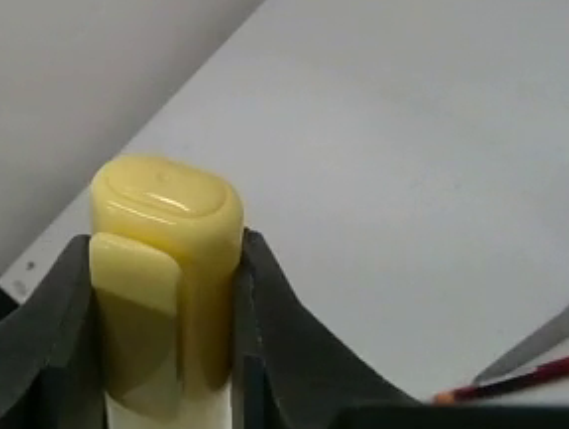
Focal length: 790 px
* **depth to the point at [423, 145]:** 56.2cm.
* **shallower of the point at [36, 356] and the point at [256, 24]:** The point at [36, 356].
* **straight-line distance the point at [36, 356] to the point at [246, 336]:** 2.6cm.
